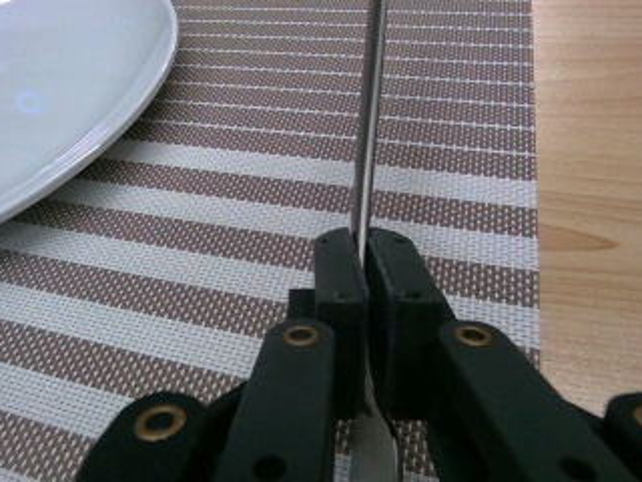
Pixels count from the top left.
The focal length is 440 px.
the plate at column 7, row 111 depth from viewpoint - 19 centimetres
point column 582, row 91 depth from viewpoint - 16 centimetres
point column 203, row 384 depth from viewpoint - 11 centimetres
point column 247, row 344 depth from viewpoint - 12 centimetres
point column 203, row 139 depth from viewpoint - 17 centimetres
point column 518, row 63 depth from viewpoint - 18 centimetres
